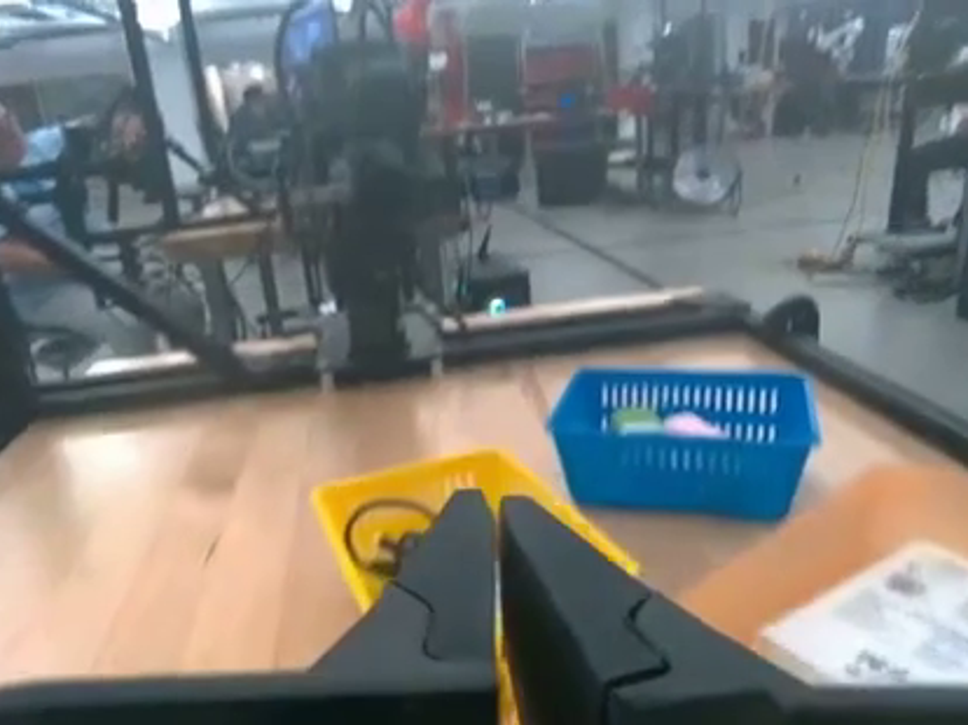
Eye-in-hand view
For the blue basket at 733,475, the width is 14.1 cm.
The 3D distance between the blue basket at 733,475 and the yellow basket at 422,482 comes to 17.8 cm.
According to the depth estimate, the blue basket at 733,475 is 43.4 cm from the camera.
